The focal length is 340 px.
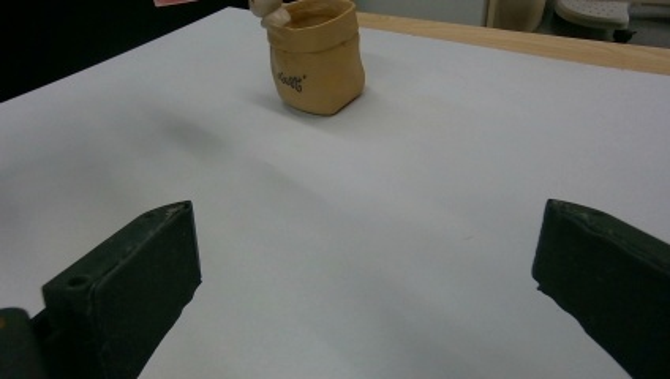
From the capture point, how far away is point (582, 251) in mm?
75

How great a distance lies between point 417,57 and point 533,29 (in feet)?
5.529

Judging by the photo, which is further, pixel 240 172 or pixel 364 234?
pixel 240 172

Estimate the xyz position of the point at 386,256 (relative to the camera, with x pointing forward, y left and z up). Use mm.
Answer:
(187, -28, -37)

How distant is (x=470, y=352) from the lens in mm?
145

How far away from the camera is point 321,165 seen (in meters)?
0.255

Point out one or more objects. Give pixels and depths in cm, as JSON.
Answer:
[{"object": "tan pouch", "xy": [316, 63], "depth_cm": 27.0}]

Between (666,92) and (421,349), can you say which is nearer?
(421,349)

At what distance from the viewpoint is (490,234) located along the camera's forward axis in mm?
186

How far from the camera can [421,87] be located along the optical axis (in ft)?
1.021

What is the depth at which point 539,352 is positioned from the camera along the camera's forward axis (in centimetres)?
14.0

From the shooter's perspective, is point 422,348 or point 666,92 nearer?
point 422,348

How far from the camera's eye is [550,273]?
0.278 ft

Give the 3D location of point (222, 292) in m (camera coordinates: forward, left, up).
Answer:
(0.189, 0.062, -0.057)

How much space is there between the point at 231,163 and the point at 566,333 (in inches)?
9.43

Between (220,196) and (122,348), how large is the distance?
0.194 metres

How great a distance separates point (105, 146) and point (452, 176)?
0.327m

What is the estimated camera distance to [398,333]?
15.6cm
